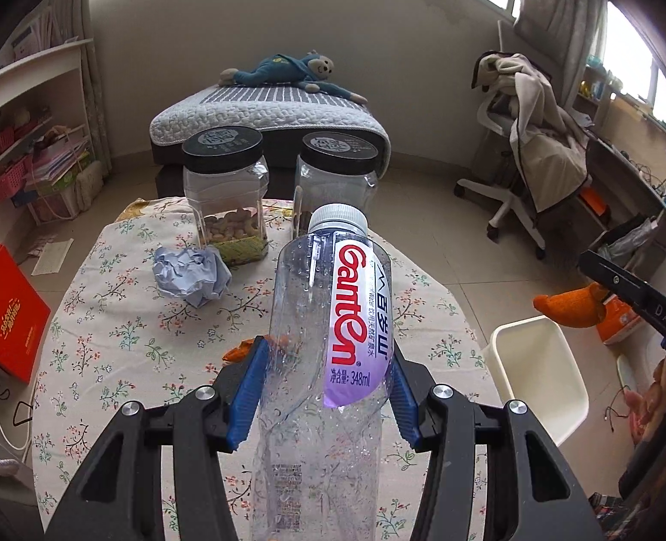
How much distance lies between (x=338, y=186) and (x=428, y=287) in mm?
203

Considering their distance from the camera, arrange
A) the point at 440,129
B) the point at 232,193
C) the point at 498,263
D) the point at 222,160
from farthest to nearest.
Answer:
the point at 440,129 > the point at 498,263 > the point at 232,193 > the point at 222,160

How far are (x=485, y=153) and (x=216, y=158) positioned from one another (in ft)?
4.757

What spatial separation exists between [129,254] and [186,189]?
17.8 centimetres

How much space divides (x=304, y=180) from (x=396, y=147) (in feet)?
3.601

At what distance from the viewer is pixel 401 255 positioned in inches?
17.17

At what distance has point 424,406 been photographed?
0.073 meters

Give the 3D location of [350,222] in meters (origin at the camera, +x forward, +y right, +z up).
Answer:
(0.128, 0.008, 0.024)

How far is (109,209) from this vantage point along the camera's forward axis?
75.4 cm

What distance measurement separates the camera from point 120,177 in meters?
0.898

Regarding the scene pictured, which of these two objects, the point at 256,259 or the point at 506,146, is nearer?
the point at 256,259

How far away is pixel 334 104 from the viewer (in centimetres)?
54.8

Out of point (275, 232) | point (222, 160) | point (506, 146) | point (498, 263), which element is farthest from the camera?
point (506, 146)

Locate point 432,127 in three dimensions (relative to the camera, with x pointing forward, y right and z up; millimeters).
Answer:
(1124, 500, 717)

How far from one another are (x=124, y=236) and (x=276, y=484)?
43.5 centimetres

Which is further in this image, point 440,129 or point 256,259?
point 440,129

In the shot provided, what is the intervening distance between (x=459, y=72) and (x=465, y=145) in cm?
43.0

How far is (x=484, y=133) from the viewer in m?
1.155

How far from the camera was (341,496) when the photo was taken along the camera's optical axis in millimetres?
68

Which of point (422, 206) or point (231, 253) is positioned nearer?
point (231, 253)

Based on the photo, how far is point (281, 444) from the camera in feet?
0.257

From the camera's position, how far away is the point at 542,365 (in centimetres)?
38.4

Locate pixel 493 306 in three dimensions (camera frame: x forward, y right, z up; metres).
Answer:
(0.742, 0.522, -0.112)
